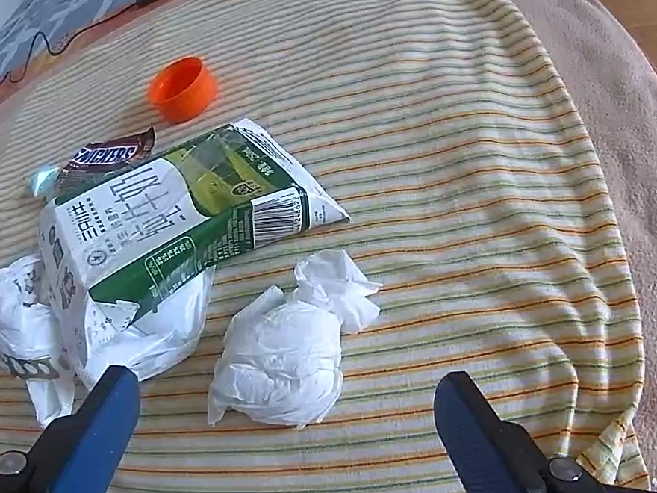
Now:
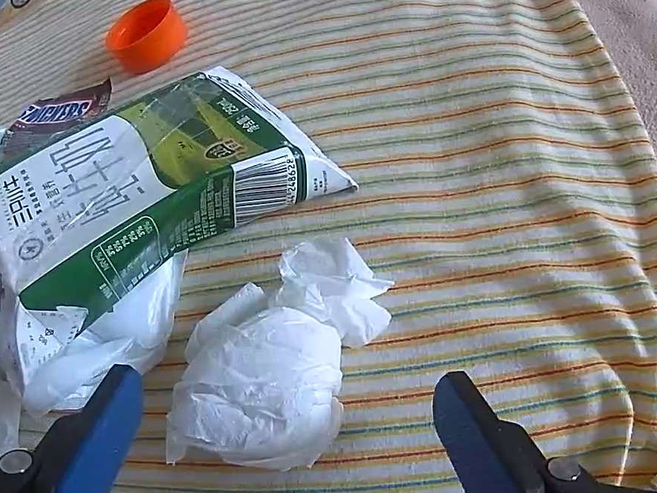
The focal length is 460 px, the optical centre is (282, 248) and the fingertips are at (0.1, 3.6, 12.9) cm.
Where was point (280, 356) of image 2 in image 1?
[295, 333]
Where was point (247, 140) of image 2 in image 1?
[264, 181]
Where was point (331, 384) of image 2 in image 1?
[333, 355]
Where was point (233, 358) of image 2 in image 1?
[261, 335]
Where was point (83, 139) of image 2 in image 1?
[136, 176]
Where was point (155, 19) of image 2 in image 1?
[190, 77]
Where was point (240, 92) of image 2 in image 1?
[260, 142]
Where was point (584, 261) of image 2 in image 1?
[534, 263]
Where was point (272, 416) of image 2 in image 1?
[289, 377]
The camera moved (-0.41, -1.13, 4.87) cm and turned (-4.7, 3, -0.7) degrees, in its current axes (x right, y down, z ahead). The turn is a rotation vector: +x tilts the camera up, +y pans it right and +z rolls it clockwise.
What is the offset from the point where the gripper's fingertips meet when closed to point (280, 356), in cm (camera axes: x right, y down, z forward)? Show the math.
Same point in image 1: (295, 333)
Lens distortion: small
Without the rotation = (295, 333) rotated by (4.7, -3, 0.7) degrees = (270, 294)
Disparity in y = 294 - 356 = -62 px
Pixels from centre = 294 - 248 = 46 px
Depth = (focal length * move down - pixels from centre * move ahead) / disparity = (460 * (-1.13) - 46 * 4.87) / (-62) = (-519.8 - 224.02) / (-62) = -743.82 / (-62) = 12.0 cm
Right of the camera = (x - centre x) * depth / focal length = (280 - 282) * 12.0 / 460 = -0.1 cm
Down from the camera = (y - centre y) * depth / focal length = (356 - 248) * 12.0 / 460 = 2.8 cm
From the fingertips = (right, down, depth) - fingertips = (-0.1, 2.8, 12.0) - (0.1, 3.6, 12.9) = (-0.2, -0.8, -0.9) cm
Between the fingers? yes
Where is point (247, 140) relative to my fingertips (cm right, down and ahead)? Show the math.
Same point in image 1: (264, 181)
Lens distortion: small
Without the rotation = (264, 181) rotated by (4.7, -3, 0.7) degrees = (240, 141)
Disparity in x = 240 - 247 = -7 px, too small to triangulate
Depth by eye ≈ 16.2 cm
Right of the camera = (x - centre x) * depth / focal length = (247 - 282) * 16.2 / 460 = -1.2 cm
Down from the camera = (y - centre y) * depth / focal length = (140 - 248) * 16.2 / 460 = -3.8 cm
From the fingertips = (right, down, depth) - fingertips = (-1.2, -3.8, 16.2) - (0.1, 3.6, 12.9) = (-1.3, -7.4, 3.3) cm
Between the fingers? no
